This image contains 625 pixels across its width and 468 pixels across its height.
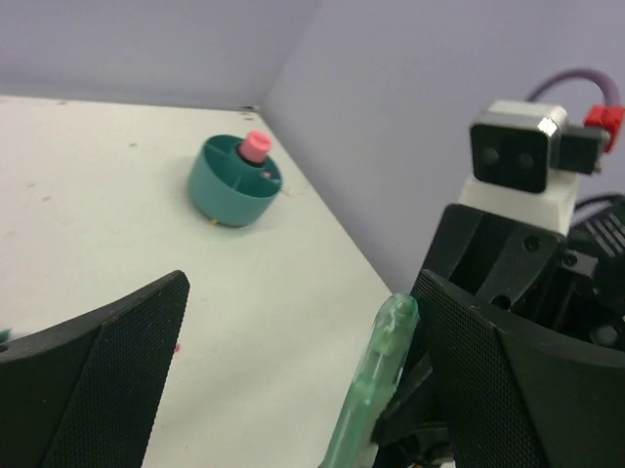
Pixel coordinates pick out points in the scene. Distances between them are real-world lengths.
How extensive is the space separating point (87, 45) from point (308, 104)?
1.536 ft

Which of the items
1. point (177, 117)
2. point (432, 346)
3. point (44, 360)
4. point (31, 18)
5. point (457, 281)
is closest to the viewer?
point (44, 360)

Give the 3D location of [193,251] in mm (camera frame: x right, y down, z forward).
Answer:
(-195, 22, 595)

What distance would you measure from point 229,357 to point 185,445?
0.121 meters

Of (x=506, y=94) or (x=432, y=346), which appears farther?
(x=506, y=94)

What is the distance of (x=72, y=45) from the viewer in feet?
1.978

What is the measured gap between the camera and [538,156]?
18.2cm

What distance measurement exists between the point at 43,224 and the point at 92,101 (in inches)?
11.62

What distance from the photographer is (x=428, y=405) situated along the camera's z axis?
15.2cm

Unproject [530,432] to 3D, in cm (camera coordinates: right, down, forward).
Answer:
(4.2, 3.8, 7.4)

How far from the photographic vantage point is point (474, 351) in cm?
9.9

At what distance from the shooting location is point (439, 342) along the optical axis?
12.6 cm

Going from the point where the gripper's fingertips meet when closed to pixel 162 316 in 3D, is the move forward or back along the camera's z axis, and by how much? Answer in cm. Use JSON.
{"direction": "back", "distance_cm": 2.0}

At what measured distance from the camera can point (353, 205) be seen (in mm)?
894

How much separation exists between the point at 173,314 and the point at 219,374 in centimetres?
39.7

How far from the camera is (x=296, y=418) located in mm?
517

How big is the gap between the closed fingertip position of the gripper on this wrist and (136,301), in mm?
58

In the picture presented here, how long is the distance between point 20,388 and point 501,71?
2.493ft

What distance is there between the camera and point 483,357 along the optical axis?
9.4cm

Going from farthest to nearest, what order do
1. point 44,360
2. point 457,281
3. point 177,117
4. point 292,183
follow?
1. point 292,183
2. point 177,117
3. point 457,281
4. point 44,360

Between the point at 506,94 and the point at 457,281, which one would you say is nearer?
the point at 457,281

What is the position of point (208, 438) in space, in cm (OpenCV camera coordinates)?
(-12.9, 23.6, 44.2)

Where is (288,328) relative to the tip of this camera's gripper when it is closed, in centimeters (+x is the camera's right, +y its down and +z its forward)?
(-3.9, 12.1, 45.7)

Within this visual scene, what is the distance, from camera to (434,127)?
2.441 feet

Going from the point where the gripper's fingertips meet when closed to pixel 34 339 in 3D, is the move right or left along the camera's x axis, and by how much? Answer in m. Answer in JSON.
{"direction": "left", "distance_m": 0.057}

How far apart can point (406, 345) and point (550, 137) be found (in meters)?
0.118

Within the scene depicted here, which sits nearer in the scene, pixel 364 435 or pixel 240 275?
pixel 364 435
